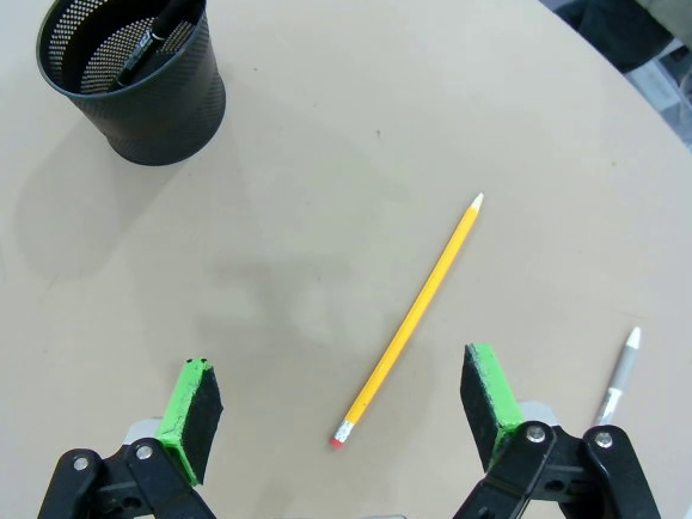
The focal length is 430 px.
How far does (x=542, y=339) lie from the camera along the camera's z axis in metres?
0.269

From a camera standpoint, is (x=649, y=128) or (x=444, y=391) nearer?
(x=444, y=391)

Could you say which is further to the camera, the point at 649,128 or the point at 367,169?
the point at 649,128

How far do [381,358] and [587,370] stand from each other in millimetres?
159

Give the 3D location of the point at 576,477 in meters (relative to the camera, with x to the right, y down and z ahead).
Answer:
(0.054, 0.050, 0.081)

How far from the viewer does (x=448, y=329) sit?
0.258 m

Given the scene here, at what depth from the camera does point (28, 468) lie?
0.666 feet

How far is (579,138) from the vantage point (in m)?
0.290

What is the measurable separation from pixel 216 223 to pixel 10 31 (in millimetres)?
238

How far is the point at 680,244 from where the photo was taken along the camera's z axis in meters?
0.303

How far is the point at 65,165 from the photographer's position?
0.744ft

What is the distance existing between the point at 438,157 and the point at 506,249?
0.074 m

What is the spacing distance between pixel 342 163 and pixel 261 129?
53mm

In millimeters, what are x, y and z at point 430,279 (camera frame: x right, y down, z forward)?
(51, 12, 256)

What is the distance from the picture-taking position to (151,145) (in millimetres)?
209

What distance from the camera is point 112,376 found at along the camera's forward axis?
222 mm

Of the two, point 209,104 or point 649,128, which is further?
point 649,128
